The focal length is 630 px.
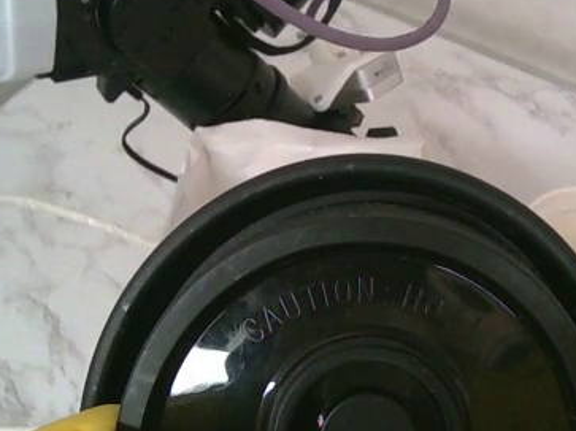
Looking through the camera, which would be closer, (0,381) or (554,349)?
(554,349)

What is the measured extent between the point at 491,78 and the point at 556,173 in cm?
14.3

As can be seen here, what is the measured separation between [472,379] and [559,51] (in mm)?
684

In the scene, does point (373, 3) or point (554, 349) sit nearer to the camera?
point (554, 349)

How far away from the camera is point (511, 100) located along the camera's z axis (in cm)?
66.5

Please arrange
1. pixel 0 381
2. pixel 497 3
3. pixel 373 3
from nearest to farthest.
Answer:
pixel 0 381 → pixel 497 3 → pixel 373 3

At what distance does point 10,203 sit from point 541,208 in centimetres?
48.6

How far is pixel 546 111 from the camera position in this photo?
2.146 ft

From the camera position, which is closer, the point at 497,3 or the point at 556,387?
the point at 556,387

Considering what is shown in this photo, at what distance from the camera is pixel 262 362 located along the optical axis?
0.301 feet

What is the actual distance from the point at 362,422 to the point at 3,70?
0.206 metres

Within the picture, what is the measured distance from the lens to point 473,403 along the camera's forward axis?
0.088 m

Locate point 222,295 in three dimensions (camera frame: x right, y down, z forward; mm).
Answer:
(-9, 11, 91)

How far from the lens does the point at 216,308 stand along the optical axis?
0.092 meters

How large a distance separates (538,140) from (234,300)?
2.002 feet

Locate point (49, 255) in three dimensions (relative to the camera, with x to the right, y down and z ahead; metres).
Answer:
(-0.211, 0.036, 0.586)

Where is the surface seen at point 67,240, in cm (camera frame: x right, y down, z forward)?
(-19.9, 2.2, 59.5)

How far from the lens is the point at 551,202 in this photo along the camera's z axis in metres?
0.365

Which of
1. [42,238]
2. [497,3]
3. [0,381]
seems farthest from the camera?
[497,3]

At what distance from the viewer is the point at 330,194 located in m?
0.101

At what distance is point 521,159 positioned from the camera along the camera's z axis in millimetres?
620

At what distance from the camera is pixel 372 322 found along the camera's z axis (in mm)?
90
